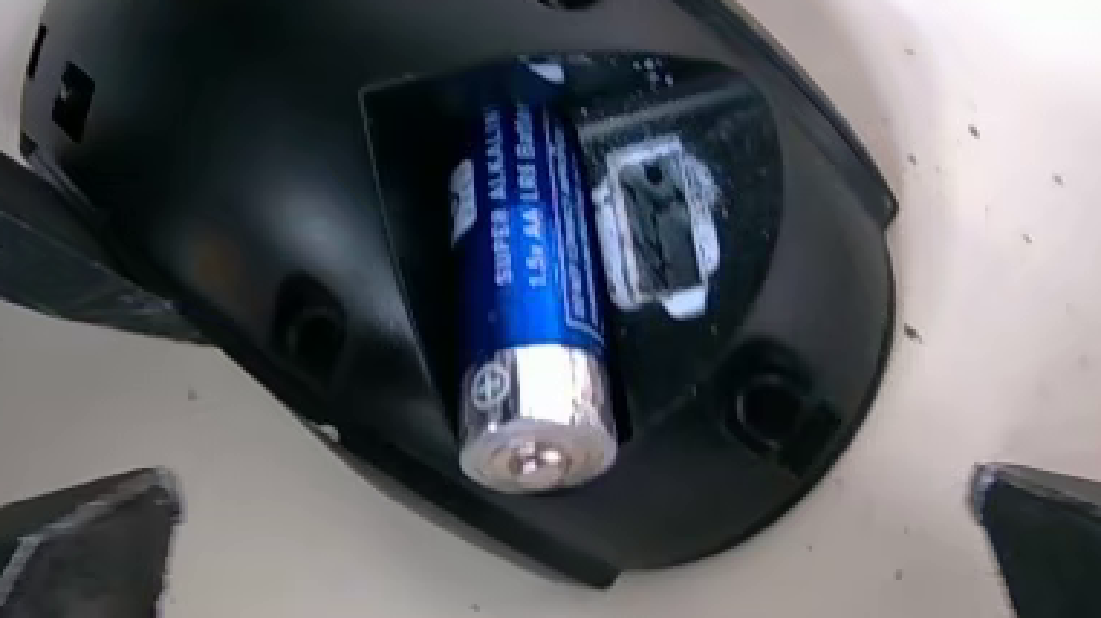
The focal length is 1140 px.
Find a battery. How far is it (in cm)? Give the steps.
Position in the image: (533, 342)
Endpoints: (525, 104), (540, 490)
Apparent span = √((540 - 525)² + (490 - 104)²) = 386 px
Physical span ≈ 4.0 cm
Depth = focal length · physical span / apparent span = 1140 · 4.0 / 386 = 11.8 cm
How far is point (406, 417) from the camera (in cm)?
12.0
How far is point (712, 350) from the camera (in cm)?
11.1
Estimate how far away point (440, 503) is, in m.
0.12
